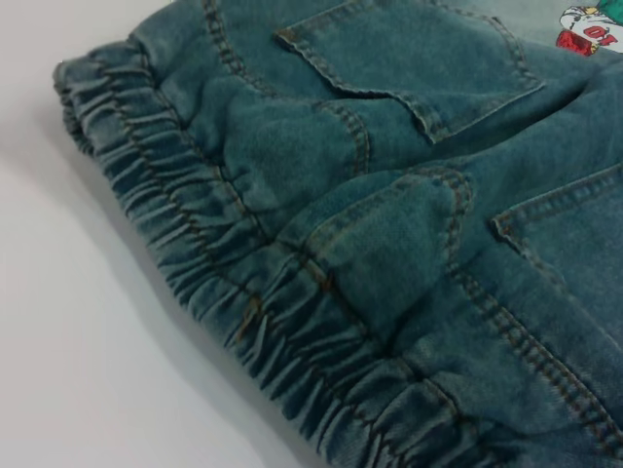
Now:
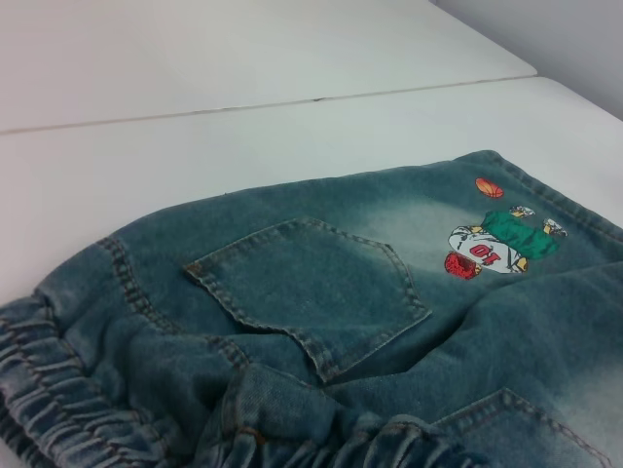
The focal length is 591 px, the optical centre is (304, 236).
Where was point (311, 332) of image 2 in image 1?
[417, 95]
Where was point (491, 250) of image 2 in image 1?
[607, 31]
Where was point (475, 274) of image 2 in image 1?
[590, 53]
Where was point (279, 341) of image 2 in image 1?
[384, 103]
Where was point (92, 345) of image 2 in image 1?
[190, 99]
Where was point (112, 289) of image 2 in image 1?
[206, 46]
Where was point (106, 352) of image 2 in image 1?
[207, 108]
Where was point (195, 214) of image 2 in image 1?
out of view
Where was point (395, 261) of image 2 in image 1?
[504, 34]
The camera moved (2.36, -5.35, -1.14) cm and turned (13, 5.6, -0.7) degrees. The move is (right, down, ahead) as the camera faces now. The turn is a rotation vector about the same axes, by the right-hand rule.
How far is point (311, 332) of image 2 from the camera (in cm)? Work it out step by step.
Same point in image 1: (417, 95)
Lens distortion: small
With the camera's turn undone = (417, 95) rotated by (-13, -5.6, 0.7) degrees = (356, 234)
Shift in y = 234 - 332 = -98 px
Pixels from centre = 234 - 236 = -2 px
Depth = (focal length * move down - pixels from centre * move ahead) / shift = (591 * (-5.35) - (-2) * (-1.14)) / (-98) = (-3161.85 - 2.28) / (-98) = -3164.13 / (-98) = 32.3 cm
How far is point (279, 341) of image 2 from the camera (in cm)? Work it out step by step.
Same point in image 1: (384, 103)
Lens distortion: small
With the camera's turn undone = (384, 103) rotated by (-13, -5.6, 0.7) degrees = (325, 240)
Shift in y = 240 - 341 = -101 px
Pixels from centre = 240 - 236 = 4 px
Depth = (focal length * move down - pixels from centre * move ahead) / shift = (591 * (-5.35) - 4 * (-1.14)) / (-101) = (-3161.85 - (-4.56)) / (-101) = -3157.29 / (-101) = 31.3 cm
